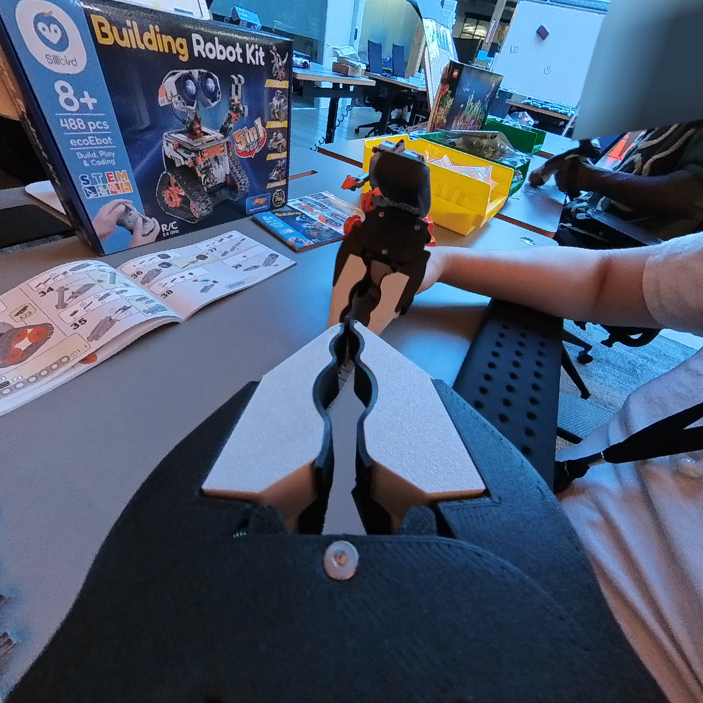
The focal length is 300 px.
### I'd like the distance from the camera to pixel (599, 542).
The depth is 0.232 metres.

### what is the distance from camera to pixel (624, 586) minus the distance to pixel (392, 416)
Roughly 0.124 metres farther from the camera.

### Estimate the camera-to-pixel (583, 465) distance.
Looks like 0.271 metres.

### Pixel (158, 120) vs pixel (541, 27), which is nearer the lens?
It looks like pixel (158, 120) is nearer.

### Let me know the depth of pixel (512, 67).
About 2.925 metres from the camera.

